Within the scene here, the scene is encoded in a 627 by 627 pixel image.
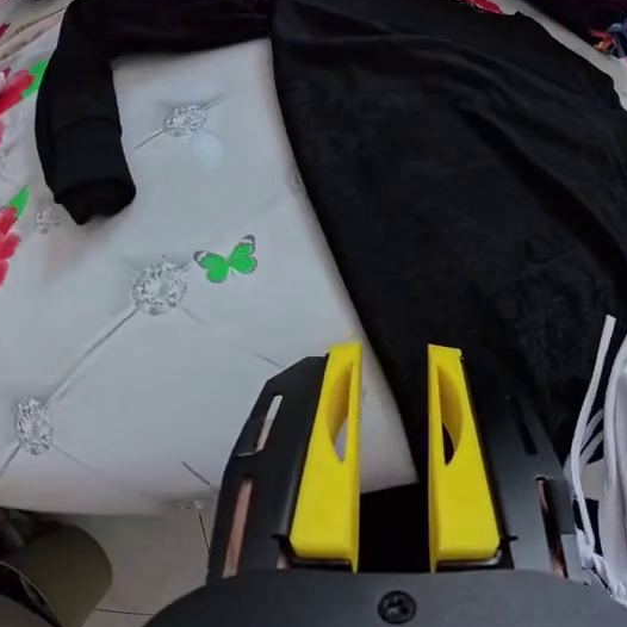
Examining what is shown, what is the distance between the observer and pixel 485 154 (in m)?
0.25

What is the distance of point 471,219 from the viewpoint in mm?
234

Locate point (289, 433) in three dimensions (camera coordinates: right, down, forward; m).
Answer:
(-0.007, 0.031, 0.086)

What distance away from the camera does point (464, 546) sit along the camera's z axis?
5.1 cm

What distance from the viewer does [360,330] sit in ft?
0.67

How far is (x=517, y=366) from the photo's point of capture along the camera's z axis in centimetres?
20.2

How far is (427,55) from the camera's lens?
0.907 feet

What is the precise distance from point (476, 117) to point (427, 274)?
0.598 feet

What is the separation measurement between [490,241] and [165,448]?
26.3 cm

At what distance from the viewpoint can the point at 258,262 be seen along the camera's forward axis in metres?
0.21

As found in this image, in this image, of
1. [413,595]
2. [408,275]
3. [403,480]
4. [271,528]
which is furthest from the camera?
[408,275]

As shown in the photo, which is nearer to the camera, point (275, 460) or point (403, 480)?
point (275, 460)

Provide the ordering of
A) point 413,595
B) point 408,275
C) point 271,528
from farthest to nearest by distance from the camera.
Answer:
point 408,275, point 271,528, point 413,595

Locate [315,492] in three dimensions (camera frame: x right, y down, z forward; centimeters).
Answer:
(-0.1, 4.0, 7.0)

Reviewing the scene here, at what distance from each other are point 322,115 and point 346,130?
0.96 inches

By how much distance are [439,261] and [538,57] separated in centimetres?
38.7

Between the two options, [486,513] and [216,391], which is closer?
[486,513]

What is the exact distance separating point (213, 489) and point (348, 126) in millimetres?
272

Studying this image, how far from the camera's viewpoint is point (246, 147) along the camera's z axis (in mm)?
239

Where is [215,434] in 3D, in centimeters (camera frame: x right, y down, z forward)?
(-5.9, 6.7, 18.4)

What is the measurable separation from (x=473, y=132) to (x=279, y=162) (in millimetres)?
176

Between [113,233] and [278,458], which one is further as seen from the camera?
[113,233]

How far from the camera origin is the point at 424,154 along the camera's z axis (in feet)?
0.81
